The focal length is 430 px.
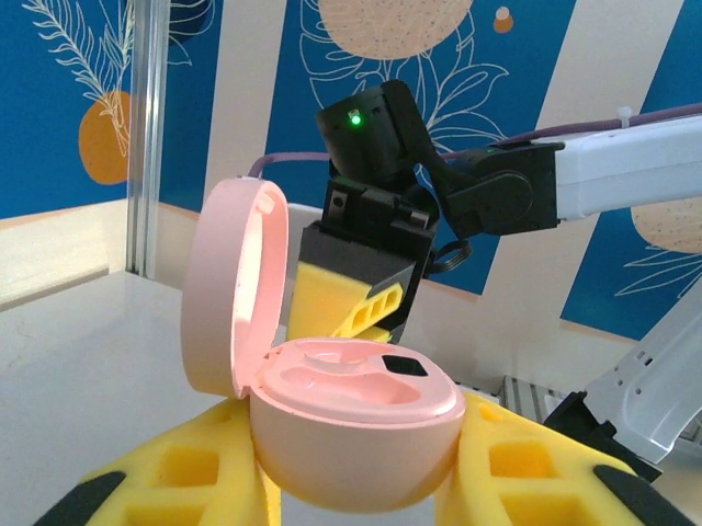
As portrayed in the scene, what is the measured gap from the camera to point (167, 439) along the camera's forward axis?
0.07 metres

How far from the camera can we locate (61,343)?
1.861 feet

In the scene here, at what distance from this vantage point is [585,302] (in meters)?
0.66

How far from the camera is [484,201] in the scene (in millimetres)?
281

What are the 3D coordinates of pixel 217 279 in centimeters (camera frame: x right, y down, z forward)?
(-2.3, 0.3, 7.3)

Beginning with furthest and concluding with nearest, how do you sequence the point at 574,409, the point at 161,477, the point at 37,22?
the point at 37,22 > the point at 574,409 > the point at 161,477

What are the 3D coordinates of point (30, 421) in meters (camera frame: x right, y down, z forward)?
(-0.331, 0.165, 0.438)

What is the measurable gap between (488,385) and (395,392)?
2.374ft

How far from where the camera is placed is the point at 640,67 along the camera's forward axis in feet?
1.87

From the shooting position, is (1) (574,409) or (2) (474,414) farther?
(1) (574,409)

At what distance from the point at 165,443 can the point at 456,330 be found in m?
0.70

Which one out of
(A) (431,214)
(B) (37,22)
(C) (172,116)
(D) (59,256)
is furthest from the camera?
(C) (172,116)

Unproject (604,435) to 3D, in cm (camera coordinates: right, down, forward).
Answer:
(21.0, 14.6, 35.5)

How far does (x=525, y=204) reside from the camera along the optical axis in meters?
0.28

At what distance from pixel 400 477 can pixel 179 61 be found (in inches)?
33.13

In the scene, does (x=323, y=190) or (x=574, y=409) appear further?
(x=323, y=190)

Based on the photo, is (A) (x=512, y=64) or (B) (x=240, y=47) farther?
(B) (x=240, y=47)

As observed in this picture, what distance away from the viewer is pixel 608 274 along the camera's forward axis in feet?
2.10

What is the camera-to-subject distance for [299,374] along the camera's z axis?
83mm

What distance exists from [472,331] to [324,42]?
52.7cm

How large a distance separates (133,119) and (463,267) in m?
0.64

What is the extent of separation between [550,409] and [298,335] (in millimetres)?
605

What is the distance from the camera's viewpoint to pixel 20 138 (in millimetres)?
589
